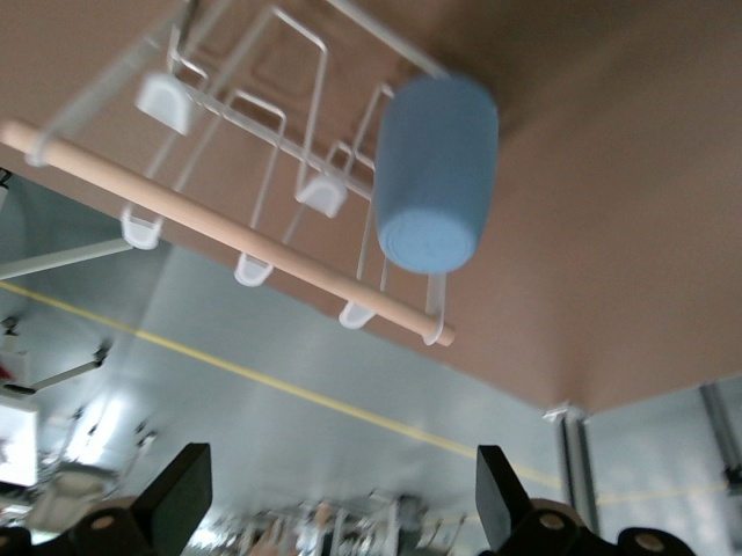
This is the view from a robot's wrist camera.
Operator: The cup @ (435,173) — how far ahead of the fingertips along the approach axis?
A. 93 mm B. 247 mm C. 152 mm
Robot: A
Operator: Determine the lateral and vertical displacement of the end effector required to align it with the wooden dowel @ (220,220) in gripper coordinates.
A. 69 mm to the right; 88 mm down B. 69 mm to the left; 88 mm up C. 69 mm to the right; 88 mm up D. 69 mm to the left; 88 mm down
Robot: B
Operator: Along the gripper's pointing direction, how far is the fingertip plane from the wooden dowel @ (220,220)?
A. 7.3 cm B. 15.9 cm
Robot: A
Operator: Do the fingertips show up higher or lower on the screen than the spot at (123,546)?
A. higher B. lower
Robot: A
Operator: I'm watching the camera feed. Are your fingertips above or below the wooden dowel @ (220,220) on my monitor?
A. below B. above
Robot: A
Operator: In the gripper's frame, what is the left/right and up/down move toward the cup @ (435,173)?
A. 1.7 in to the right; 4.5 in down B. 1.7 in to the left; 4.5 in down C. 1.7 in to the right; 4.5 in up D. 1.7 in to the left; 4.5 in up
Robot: C
